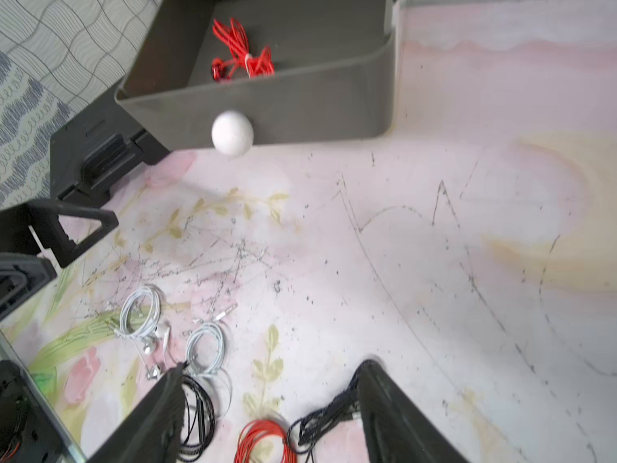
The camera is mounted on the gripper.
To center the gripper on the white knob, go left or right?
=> Left
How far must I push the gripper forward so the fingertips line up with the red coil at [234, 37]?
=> About 22.8 centimeters
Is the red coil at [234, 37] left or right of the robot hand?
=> Left
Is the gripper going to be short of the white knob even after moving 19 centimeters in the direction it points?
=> No
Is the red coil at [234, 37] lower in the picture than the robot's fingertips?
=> No
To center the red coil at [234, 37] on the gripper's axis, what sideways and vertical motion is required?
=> 3.5 centimeters left, 12.0 centimeters up
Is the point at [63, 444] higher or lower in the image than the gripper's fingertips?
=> Lower
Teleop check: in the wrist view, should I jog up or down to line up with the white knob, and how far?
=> 6.2 centimeters up
